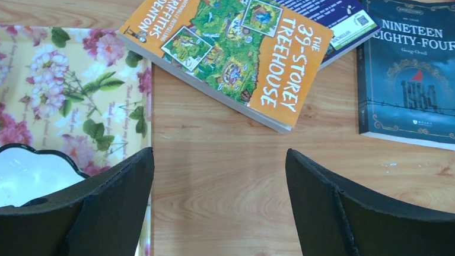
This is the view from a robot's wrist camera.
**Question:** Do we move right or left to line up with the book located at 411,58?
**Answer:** Right

